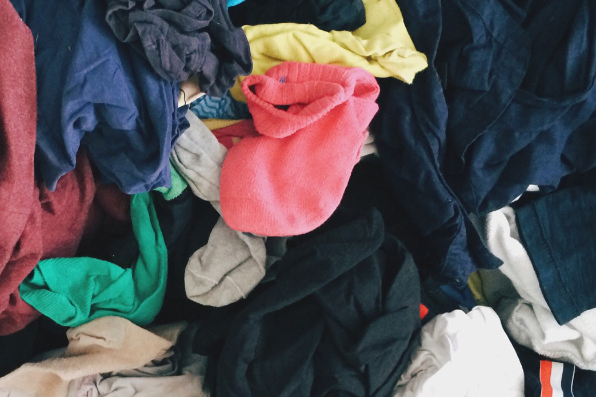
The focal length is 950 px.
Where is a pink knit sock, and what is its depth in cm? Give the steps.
Position in the image: (295, 146)
Endpoints: (246, 232), (342, 67)
Span in the image = sqrt((342 - 246)^2 + (232 - 67)^2) = 191 px
True span: about 19.4 cm
Depth = focal length * true span / span in the image = 950 * 19.4 / 191 = 96.5 cm
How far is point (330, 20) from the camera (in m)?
1.013
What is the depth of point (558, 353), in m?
1.128
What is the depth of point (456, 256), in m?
1.046
